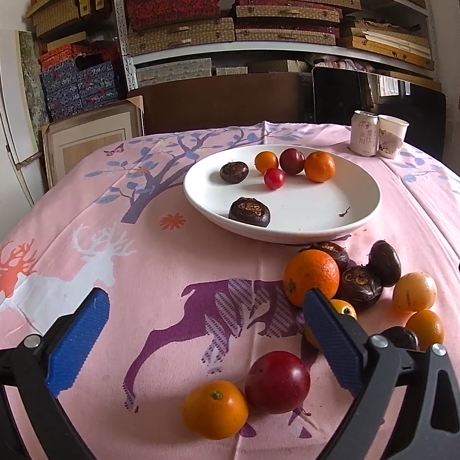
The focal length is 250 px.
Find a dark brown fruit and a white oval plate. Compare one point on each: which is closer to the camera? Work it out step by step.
Dark brown fruit: at (249, 211), depth: about 23.6 cm
White oval plate: at (307, 210), depth: about 27.2 cm
Comparison: 23.6 < 27.2
Closer: dark brown fruit
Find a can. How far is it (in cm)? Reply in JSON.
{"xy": [364, 126], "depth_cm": 38.5}
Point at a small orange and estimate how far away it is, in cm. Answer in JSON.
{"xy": [214, 409], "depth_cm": 9.4}
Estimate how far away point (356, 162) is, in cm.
39.3
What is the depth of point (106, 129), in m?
1.126
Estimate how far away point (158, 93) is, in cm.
109.5
